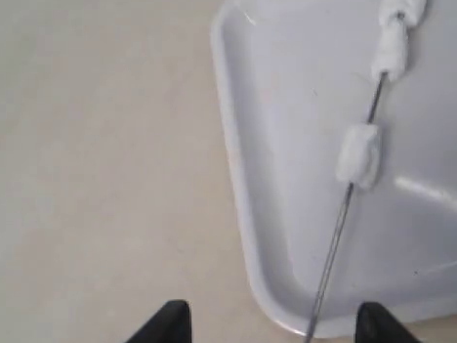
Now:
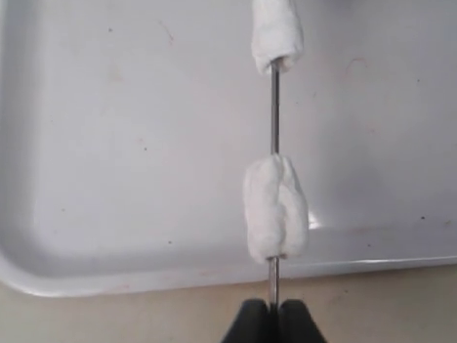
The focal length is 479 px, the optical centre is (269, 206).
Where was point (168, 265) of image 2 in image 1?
[419, 294]
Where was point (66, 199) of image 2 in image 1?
[313, 248]
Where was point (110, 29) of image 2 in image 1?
[313, 90]
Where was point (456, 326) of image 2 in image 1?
out of view
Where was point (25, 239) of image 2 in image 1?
[290, 288]
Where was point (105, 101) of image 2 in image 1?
[324, 154]
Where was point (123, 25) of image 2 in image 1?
[323, 83]
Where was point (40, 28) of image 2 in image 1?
[257, 105]
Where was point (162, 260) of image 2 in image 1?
[412, 290]
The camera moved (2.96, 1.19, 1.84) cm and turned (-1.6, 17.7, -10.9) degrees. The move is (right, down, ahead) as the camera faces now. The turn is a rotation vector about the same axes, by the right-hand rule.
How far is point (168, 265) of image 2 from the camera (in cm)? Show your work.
In image 1: (419, 294)
Lens distortion: small
Corrected for the turn = (419, 294) rotated by (1.6, -17.7, 10.9) degrees = (250, 289)
Disparity in x = 250 − 168 = 82 px
Pixels from centre = 250 − 269 = -19 px
Depth = (focal length × move right − pixels from centre × move ahead) / disparity = (479 × 2.96 − (-19) × 1.84) / 82 = (1417.84 − (-34.96)) / 82 = 1452.8 / 82 = 17.7 cm
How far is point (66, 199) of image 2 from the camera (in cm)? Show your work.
In image 1: (313, 248)
Lens distortion: small
Corrected for the turn = (313, 248) rotated by (1.6, -17.7, 10.9) degrees = (156, 229)
Disparity in x = 156 − 66 = 90 px
Pixels from centre = 156 − 269 = -113 px
Depth = (focal length × move right − pixels from centre × move ahead) / disparity = (479 × 2.96 − (-113) × 1.84) / 90 = (1417.84 − (-207.92)) / 90 = 1625.76 / 90 = 18.1 cm
